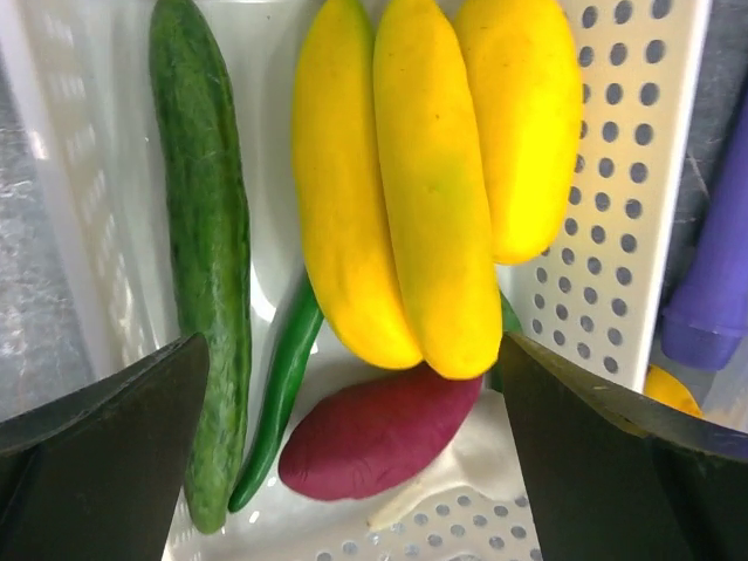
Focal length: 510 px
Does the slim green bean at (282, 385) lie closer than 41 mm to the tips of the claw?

No.

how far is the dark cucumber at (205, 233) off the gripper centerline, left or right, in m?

Left by 0.051 m.

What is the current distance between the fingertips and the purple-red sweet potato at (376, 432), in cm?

8.9 cm.

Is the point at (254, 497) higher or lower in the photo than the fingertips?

Lower.

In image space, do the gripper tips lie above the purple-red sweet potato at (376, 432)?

Yes.

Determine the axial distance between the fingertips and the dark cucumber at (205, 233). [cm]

4.4 cm.

